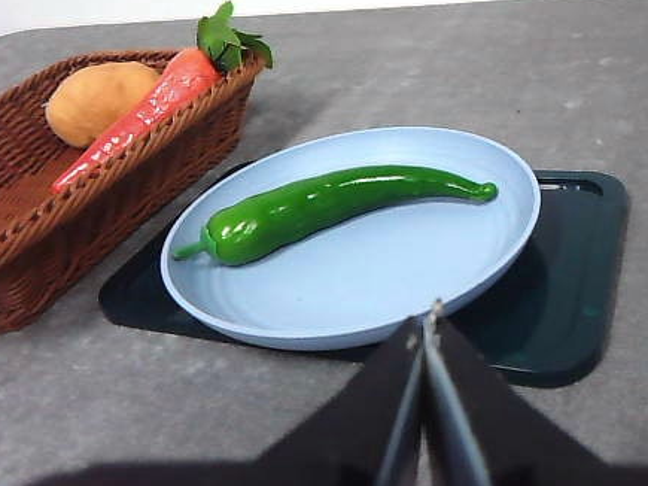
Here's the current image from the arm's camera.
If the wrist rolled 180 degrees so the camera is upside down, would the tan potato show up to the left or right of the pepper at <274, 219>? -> right
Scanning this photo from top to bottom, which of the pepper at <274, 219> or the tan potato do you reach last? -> the pepper
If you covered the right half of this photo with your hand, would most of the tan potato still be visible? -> yes
